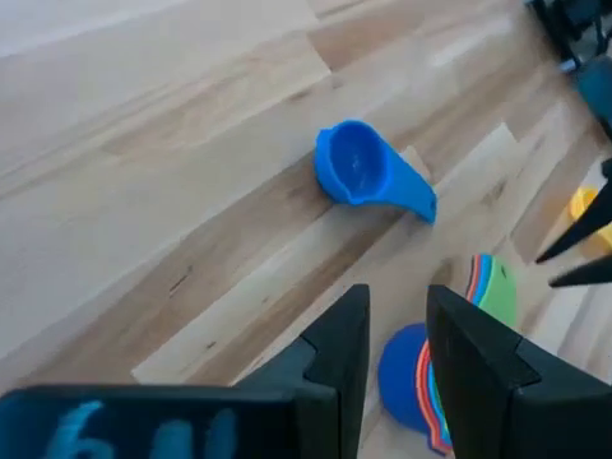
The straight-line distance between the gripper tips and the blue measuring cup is 9.1 inches.
